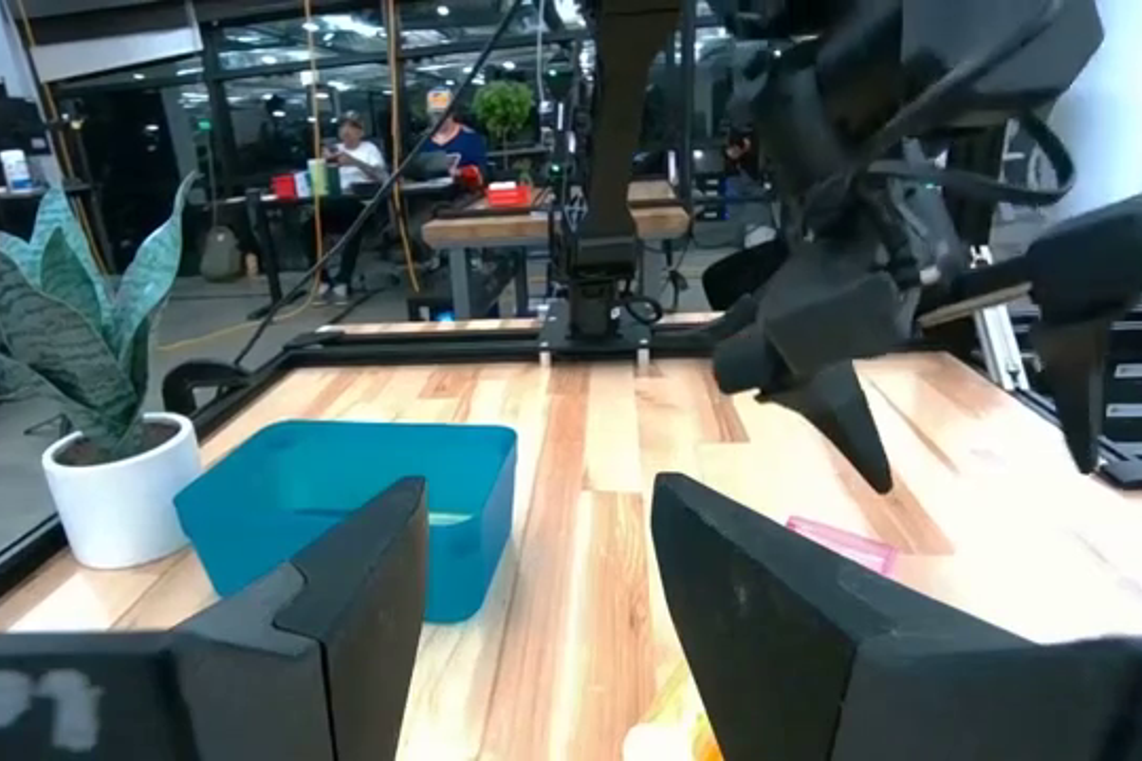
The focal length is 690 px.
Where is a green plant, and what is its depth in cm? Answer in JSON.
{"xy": [502, 104], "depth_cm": 330.0}
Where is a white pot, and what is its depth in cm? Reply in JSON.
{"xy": [115, 497], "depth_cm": 43.6}
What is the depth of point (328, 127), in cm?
428.4
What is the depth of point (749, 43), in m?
0.309
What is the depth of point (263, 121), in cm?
428.2
